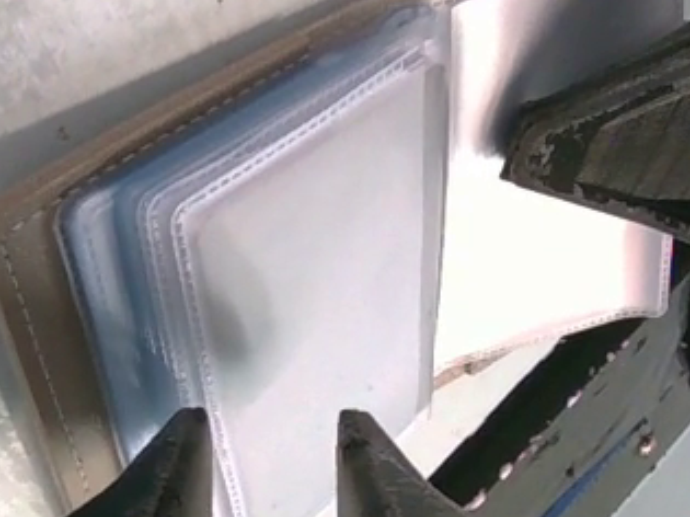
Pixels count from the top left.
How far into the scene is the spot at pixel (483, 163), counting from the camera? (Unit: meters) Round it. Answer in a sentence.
From where the picture was taken, the spot at pixel (483, 163) is about 0.19 m away.
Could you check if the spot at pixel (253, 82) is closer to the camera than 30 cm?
yes
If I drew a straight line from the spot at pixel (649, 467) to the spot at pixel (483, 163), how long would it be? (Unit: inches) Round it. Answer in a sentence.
Measured point to point, the spot at pixel (649, 467) and the spot at pixel (483, 163) are 10 in apart.
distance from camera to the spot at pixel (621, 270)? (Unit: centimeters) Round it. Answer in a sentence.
The distance from the camera to the spot at pixel (621, 270) is 25 cm.
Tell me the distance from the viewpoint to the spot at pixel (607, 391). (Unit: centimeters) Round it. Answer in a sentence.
The spot at pixel (607, 391) appears at a camera distance of 32 cm.
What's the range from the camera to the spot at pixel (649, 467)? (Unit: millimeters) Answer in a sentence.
The camera is separated from the spot at pixel (649, 467) by 400 mm.
